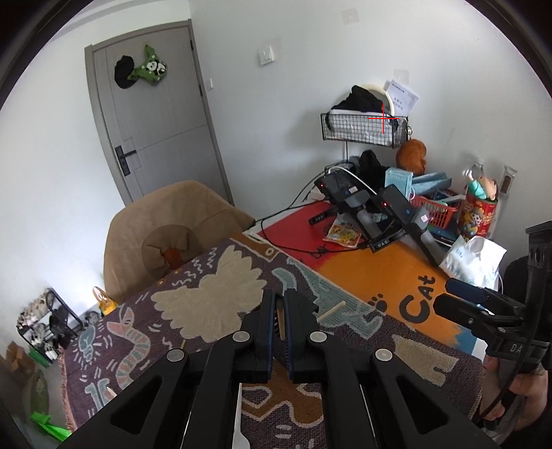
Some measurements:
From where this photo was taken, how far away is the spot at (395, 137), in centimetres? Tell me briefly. It's about 47.3 cm away.
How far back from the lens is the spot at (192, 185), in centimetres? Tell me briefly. The camera is 64.6 cm from the spot at (192, 185).
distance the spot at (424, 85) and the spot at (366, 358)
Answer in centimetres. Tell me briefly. About 72.0 cm apart.
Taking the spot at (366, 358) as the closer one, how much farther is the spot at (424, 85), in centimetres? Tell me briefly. 32.0 cm, approximately.
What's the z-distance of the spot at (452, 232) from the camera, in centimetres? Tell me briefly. 46.0 cm.
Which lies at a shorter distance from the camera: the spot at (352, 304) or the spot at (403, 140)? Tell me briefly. That would be the spot at (352, 304).
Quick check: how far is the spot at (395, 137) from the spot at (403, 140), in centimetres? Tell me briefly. The distance is about 6.4 cm.
